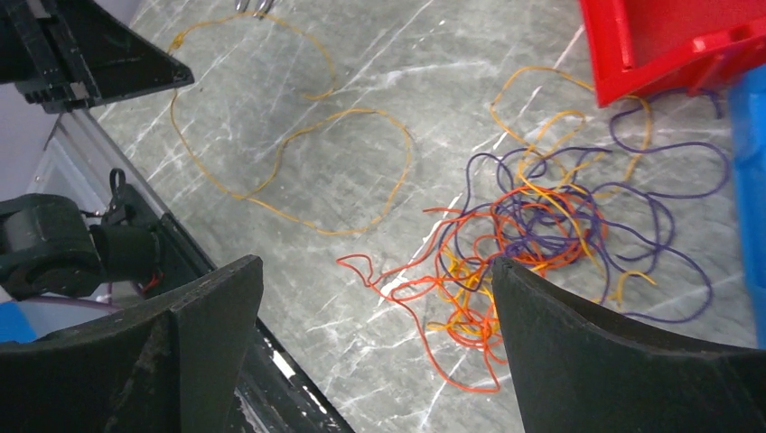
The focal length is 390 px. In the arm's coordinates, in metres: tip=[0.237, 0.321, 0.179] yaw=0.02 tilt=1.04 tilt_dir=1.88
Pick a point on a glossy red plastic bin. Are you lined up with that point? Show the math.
Glossy red plastic bin: at (658, 36)
Going straight down, the gripper lands at: (481, 259)
Offset right in the image ≈ 0.122 m
Offset up in the image ≈ 0.147 m
Image right, in the arm's axes = (cos(yaw), sin(yaw)) = (cos(0.02), sin(0.02)) = (1.000, 0.020)
Image up, in the arm's axes = (-sin(yaw), cos(yaw)) = (-0.020, 1.000)
Move = offset right × image right + offset up × image up = 0.122 × (1.000, 0.020) + 0.147 × (-0.020, 1.000) = (0.119, 0.149) m
Target = tip + move = (0.237, 0.321) + (0.119, 0.149) = (0.356, 0.470) m
Distance to move = √(0.119² + 0.149²) = 0.191 m
Lined up (within 0.02 m)? 0.191 ≥ 0.02, so no
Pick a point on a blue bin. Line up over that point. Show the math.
Blue bin: at (745, 179)
Going straight down, the gripper lands at: (481, 259)
Offset right in the image ≈ 0.151 m
Offset up in the image ≈ 0.043 m
Image right, in the arm's axes = (cos(yaw), sin(yaw)) = (cos(0.02), sin(0.02)) = (1.000, 0.020)
Image up, in the arm's axes = (-sin(yaw), cos(yaw)) = (-0.020, 1.000)
Move = offset right × image right + offset up × image up = 0.151 × (1.000, 0.020) + 0.043 × (-0.020, 1.000) = (0.150, 0.046) m
Target = tip + move = (0.237, 0.321) + (0.150, 0.046) = (0.387, 0.367) m
Distance to move = √(0.150² + 0.046²) = 0.157 m
Lined up before moving (within 0.02 m)? 0.157 ≥ 0.02, so no
